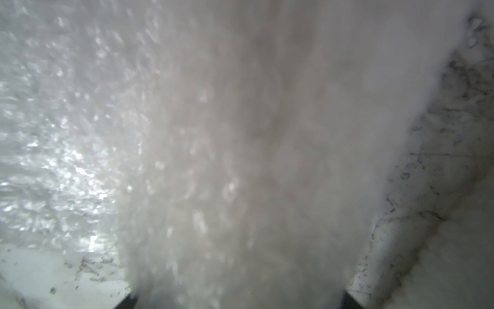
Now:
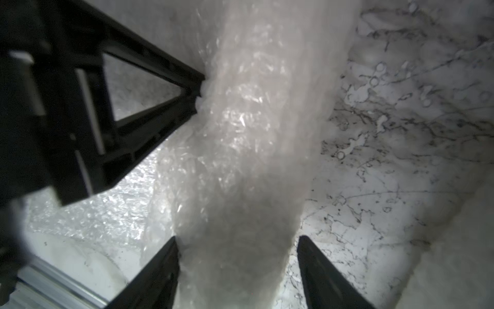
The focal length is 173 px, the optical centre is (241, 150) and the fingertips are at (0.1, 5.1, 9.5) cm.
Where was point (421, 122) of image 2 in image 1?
[461, 67]
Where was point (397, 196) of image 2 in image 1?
[418, 160]
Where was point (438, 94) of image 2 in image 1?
[484, 32]
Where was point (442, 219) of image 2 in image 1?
[454, 188]
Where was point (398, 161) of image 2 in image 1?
[428, 115]
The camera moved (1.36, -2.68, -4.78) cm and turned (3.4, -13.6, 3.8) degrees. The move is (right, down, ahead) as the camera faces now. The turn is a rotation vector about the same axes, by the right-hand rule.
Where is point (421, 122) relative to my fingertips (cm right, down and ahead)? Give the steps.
Match in image 1: (461, 67)
Lens distortion: small
Corrected for the turn = (461, 67) rotated by (-3.4, 13.6, -3.8) degrees = (594, 23)
Disparity in x = 594 - 421 = 173 px
Pixels from centre = 594 - 241 = 353 px
Depth = (focal length * move right - pixels from centre * move ahead) / disparity = (173 * 1.36 - 353 * (-4.78)) / 173 = (235.28 - (-1687.34)) / 173 = 1922.62 / 173 = 11.1 cm
Right of the camera = (x - centre x) * depth / focal length = (421 - 241) * 11.1 / 173 = 11.5 cm
Down from the camera = (y - centre y) * depth / focal length = (122 - 150) * 11.1 / 173 = -1.8 cm
Offset = (right, down, depth) - fingertips = (11.5, -1.8, 11.1) - (0.1, 5.1, 9.5) = (11.4, -6.9, 1.6) cm
Between the fingers? no
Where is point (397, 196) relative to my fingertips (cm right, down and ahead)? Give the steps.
Match in image 1: (418, 160)
Lens distortion: small
Corrected for the turn = (418, 160) rotated by (-3.4, 13.6, -3.8) degrees = (534, 158)
Disparity in x = 534 - 397 = 137 px
Pixels from centre = 534 - 241 = 293 px
Depth = (focal length * move right - pixels from centre * move ahead) / disparity = (173 * 1.36 - 293 * (-4.78)) / 137 = (235.28 - (-1400.54)) / 137 = 1635.82 / 137 = 11.9 cm
Right of the camera: about 10.7 cm
Down from the camera: about 3.0 cm
Offset = (right, down, depth) - fingertips = (10.7, 3.0, 11.9) - (0.1, 5.1, 9.5) = (10.6, -2.1, 2.4) cm
Between the fingers? no
